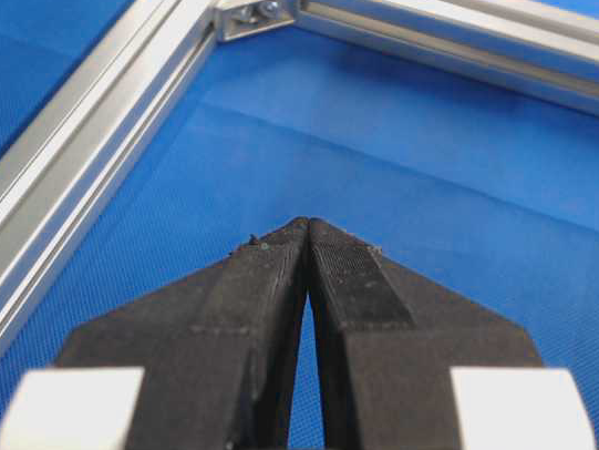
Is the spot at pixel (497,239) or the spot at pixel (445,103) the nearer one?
spot at pixel (497,239)
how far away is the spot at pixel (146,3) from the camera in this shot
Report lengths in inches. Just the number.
11.9
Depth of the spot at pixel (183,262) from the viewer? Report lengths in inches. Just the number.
10.1
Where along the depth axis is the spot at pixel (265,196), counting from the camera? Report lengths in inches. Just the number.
10.9
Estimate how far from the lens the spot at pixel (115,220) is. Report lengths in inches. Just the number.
10.5
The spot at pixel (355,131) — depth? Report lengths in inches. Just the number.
11.8
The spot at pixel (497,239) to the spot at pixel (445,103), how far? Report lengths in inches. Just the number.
2.9
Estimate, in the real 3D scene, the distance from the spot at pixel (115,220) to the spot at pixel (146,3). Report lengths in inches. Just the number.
4.0
